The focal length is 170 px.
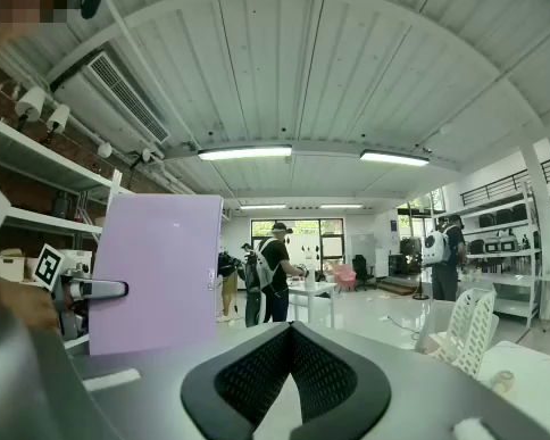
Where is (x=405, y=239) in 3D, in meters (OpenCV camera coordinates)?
(4.399, 0.571, 4.850)

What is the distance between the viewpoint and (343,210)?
5214 mm

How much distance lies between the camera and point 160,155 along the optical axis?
7.646ft

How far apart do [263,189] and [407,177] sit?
351.3 centimetres

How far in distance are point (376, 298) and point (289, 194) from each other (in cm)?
344.9

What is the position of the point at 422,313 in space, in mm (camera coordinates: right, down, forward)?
(2657, 1644, 2177)

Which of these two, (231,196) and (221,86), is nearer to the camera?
(221,86)

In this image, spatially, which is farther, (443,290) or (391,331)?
(391,331)

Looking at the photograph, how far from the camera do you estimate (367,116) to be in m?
1.880

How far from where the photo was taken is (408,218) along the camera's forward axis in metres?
4.947

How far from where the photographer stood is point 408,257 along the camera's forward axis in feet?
15.826

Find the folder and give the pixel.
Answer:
(156,267)

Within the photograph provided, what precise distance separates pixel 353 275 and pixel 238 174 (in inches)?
163.48

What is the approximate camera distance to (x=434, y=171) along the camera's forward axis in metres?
2.777

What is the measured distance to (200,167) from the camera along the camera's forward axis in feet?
10.632

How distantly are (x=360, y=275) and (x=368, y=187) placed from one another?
8.981 ft

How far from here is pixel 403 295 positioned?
3413mm

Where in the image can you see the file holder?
(472,318)

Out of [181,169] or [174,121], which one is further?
[181,169]
